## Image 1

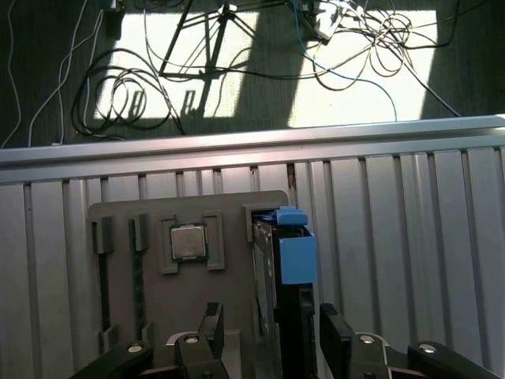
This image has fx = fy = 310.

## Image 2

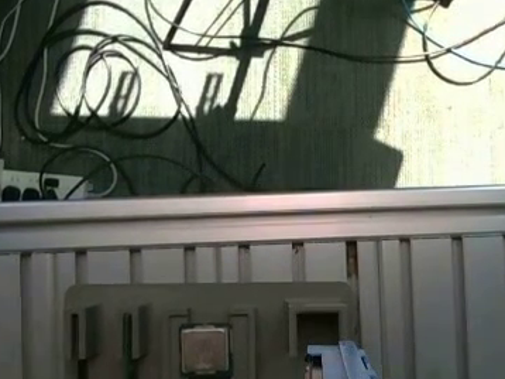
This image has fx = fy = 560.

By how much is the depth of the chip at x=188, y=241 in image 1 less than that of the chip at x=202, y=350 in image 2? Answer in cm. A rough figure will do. 8 cm
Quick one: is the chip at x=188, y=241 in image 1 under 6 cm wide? yes
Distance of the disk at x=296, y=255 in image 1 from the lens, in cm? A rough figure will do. about 18 cm
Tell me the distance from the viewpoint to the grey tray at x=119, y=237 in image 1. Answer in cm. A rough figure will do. about 32 cm
